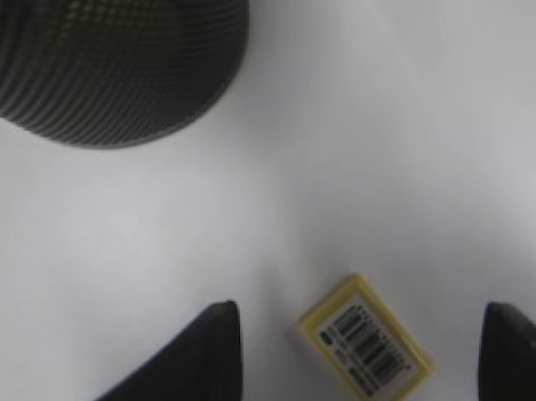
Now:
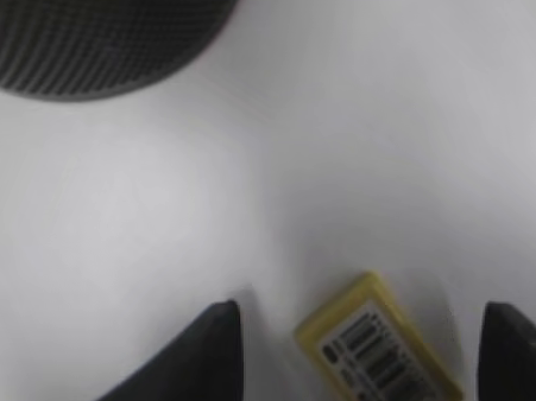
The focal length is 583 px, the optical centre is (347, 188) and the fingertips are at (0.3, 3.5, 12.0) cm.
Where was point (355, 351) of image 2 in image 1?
[345, 335]
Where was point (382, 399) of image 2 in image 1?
[368, 372]
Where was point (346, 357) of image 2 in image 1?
[339, 340]
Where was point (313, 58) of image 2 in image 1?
[305, 102]
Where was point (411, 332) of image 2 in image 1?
[391, 318]
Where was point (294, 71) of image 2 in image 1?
[290, 113]
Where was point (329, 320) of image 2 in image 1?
[324, 312]
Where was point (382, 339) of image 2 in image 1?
[366, 325]
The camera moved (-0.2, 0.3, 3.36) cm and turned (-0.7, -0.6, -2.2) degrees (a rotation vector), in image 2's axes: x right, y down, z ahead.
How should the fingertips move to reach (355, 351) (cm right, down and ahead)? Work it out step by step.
Match in image 1: (345, 335)
Lens distortion: small
Without the rotation = (345, 335) rotated by (0.7, 0.6, 2.2) degrees = (346, 327)
Shift in y = 327 - 351 = -24 px
Pixels from centre = 327 - 188 = 139 px
Depth = (focal length · move down - pixels from centre · move ahead) / shift = (583 · 0.3 - 139 · 3.36) / (-24) = (174.9 - 467.04) / (-24) = -292.14 / (-24) = 12.2 cm
Right of the camera = (x - centre x) · depth / focal length = (355 - 347) · 12.2 / 583 = 0.2 cm
Down from the camera = (y - centre y) · depth / focal length = (351 - 188) · 12.2 / 583 = 3.4 cm
From the fingertips = (right, down, depth) - fingertips = (0.2, 3.4, 12.2) - (0.3, 3.5, 12.0) = (-0.1, -0.1, 0.2) cm
Between the fingers? yes
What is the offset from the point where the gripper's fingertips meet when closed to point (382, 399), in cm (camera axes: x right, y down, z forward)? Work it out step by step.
Match in image 1: (368, 372)
Lens distortion: small
Without the rotation = (368, 372) rotated by (0.7, 0.6, 2.2) degrees = (367, 365)
Shift in y = 365 - 399 = -34 px
Pixels from centre = 365 - 188 = 177 px
Depth = (focal length · move down - pixels from centre · move ahead) / shift = (583 · 0.3 - 177 · 3.36) / (-34) = (174.9 - 594.72) / (-34) = -419.82 / (-34) = 12.3 cm
Right of the camera = (x - centre x) · depth / focal length = (382 - 347) · 12.3 / 583 = 0.7 cm
Down from the camera = (y - centre y) · depth / focal length = (399 - 188) · 12.3 / 583 = 4.5 cm
From the fingertips = (right, down, depth) - fingertips = (0.7, 4.5, 12.3) - (0.3, 3.5, 12.0) = (0.4, 1.0, 0.3) cm
Between the fingers? maybe
